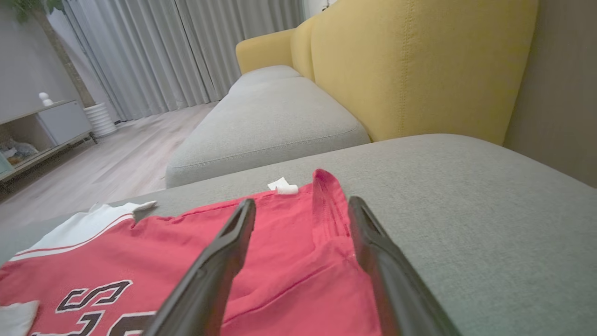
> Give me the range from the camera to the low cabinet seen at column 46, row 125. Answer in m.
1.917 metres
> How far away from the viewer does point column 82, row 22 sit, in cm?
270.7 centimetres
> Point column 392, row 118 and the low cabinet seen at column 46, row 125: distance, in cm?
283.5 centimetres
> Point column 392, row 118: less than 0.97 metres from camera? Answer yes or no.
Yes
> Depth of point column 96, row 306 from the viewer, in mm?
186 millimetres
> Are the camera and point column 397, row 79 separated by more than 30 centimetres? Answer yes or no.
Yes
